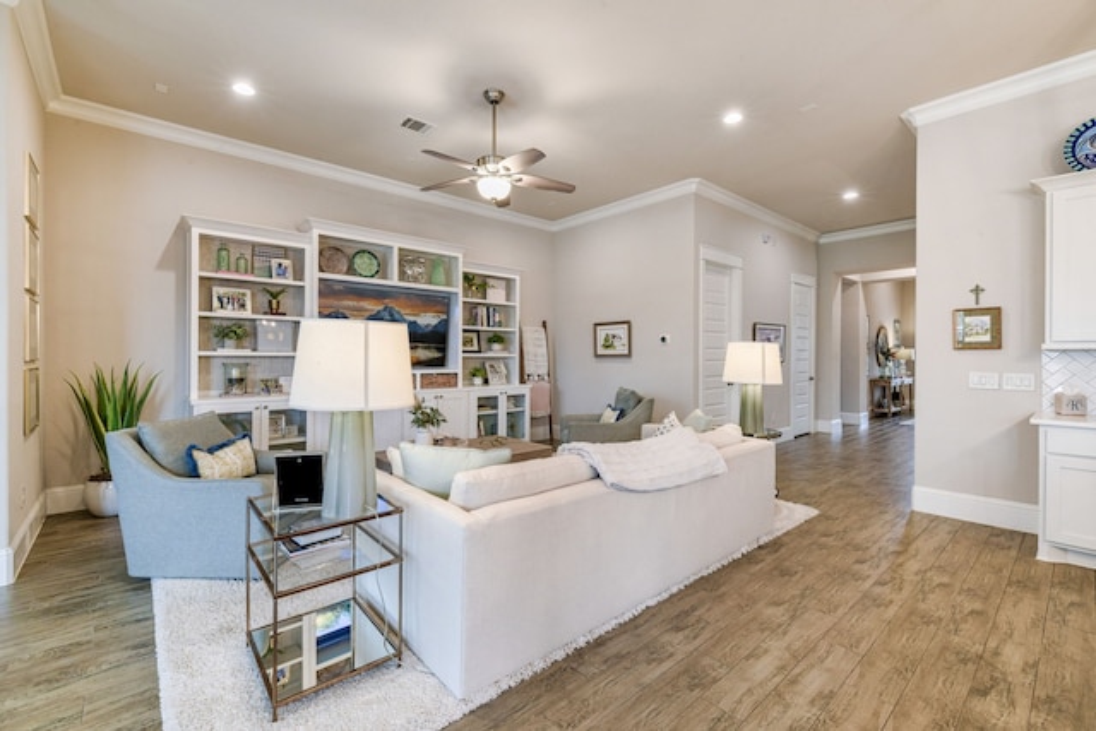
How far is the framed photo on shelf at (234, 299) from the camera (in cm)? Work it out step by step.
Edges: (211, 299), (252, 301)
Actual span ≈ 36.5 cm
Span in pixels = √((252 - 211)² + (301 - 299)²) = 41 px
Focal length ≈ 510 px
Distance from the camera = focal length · actual span / span in pixels = 510 · 36.5 / 41 = 454.0 cm
